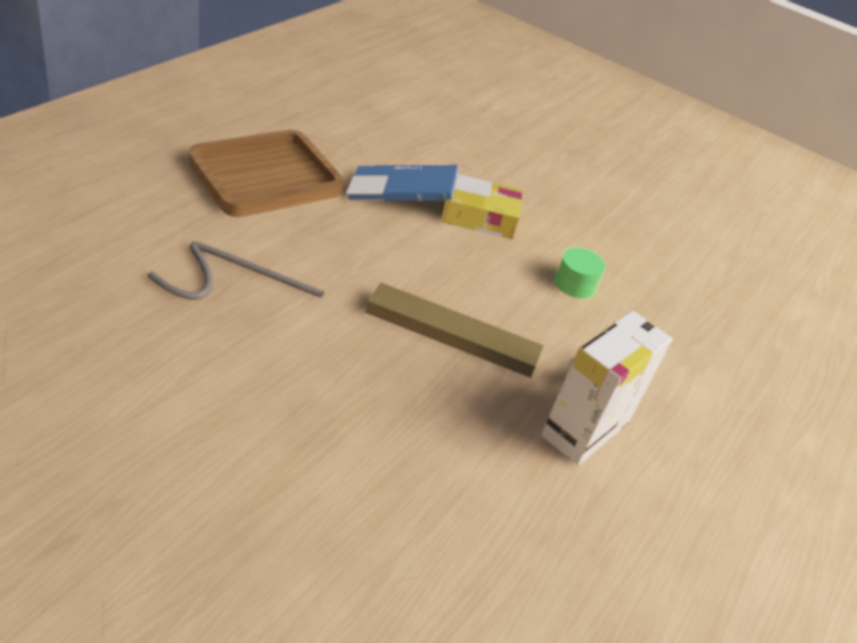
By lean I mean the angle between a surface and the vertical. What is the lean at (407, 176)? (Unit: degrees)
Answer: 74
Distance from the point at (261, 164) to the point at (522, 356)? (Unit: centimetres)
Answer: 29.9
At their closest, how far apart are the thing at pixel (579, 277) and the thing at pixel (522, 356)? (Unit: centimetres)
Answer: 8.3
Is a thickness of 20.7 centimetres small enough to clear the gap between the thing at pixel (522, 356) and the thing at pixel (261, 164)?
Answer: No
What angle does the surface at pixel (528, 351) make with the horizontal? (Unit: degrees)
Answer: 0
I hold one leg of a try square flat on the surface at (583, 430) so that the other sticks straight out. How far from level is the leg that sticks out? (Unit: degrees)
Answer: 0
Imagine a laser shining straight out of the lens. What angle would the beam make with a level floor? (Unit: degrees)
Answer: 41
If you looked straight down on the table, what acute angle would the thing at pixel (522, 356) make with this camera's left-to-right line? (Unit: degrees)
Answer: 20
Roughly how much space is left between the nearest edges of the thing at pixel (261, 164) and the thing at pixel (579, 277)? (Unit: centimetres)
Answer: 19.7
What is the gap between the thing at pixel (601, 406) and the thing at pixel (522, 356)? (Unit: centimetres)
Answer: 3.8
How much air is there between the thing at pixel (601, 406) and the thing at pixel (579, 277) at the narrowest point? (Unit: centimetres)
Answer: 10.8
